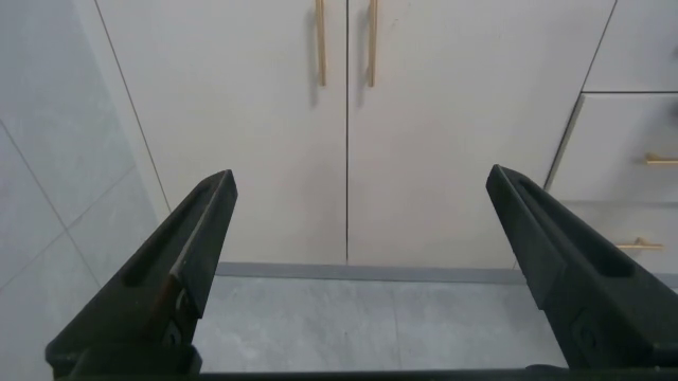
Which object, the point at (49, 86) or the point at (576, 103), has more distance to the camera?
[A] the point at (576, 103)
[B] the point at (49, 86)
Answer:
A
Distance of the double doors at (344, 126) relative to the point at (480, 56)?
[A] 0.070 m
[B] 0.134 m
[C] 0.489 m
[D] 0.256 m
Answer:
D
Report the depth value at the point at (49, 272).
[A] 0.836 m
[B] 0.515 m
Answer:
B
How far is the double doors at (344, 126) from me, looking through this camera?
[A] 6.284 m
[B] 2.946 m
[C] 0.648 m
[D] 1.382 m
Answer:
C
